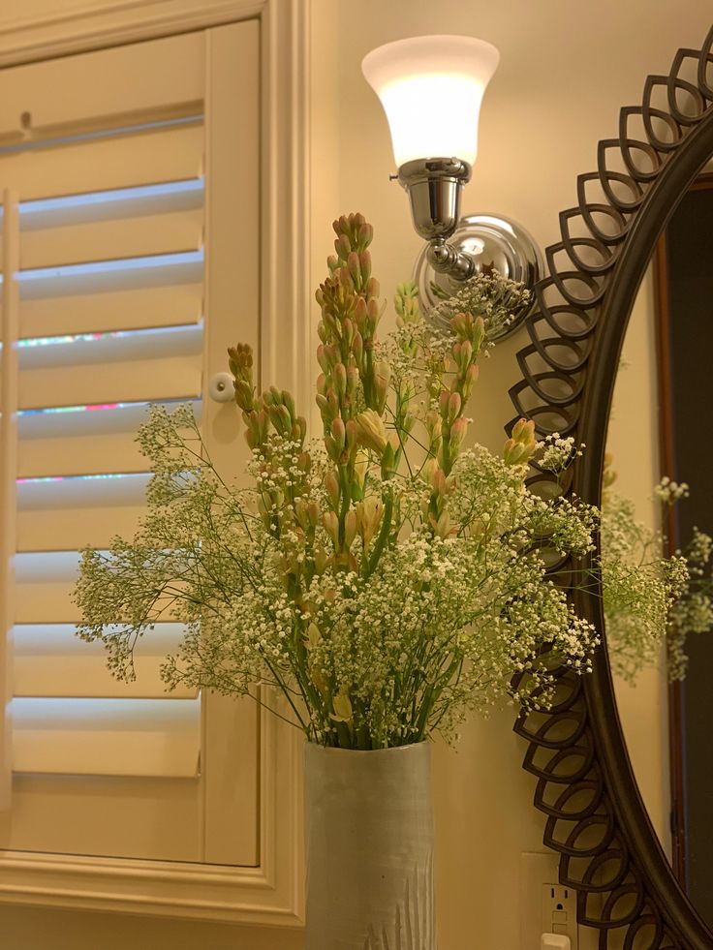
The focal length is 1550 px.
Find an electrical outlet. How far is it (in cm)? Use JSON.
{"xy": [559, 911], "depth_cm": 148.9}
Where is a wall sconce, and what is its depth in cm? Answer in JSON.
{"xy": [446, 161], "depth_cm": 146.6}
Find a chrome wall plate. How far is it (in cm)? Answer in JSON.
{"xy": [485, 256], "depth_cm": 154.0}
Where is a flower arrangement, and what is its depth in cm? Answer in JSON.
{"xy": [355, 532], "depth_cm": 132.9}
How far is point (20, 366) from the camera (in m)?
1.707
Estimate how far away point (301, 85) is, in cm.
159.4
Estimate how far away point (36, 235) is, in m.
1.713
